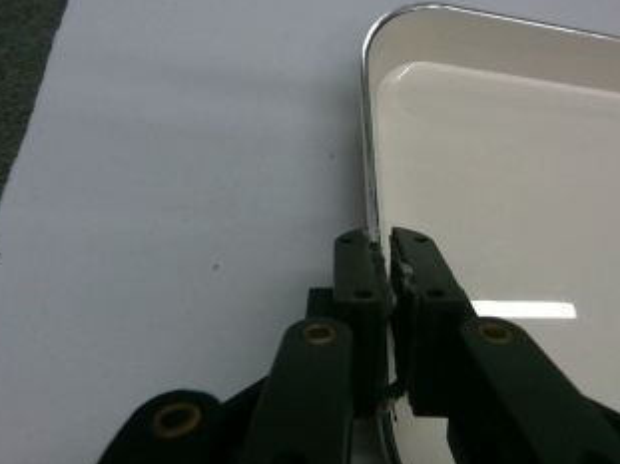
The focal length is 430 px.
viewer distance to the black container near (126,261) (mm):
No black container in this image.
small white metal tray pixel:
(561,226)
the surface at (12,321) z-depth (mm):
104
